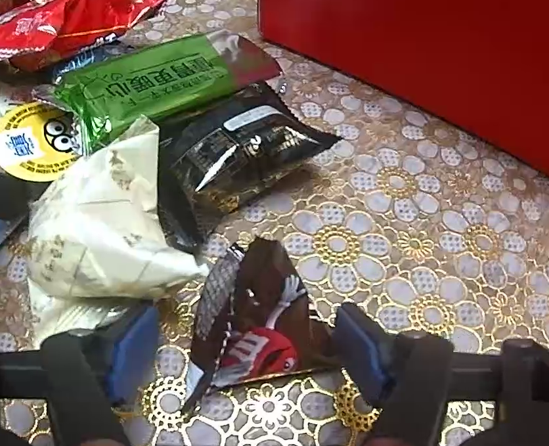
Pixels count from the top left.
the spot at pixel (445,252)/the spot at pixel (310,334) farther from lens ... spot at pixel (445,252)
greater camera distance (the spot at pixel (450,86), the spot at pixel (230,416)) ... spot at pixel (450,86)
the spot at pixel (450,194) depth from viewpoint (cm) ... 22
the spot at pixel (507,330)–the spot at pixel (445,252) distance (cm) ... 4
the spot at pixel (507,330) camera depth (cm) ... 18
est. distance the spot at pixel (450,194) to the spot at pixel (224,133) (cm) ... 11
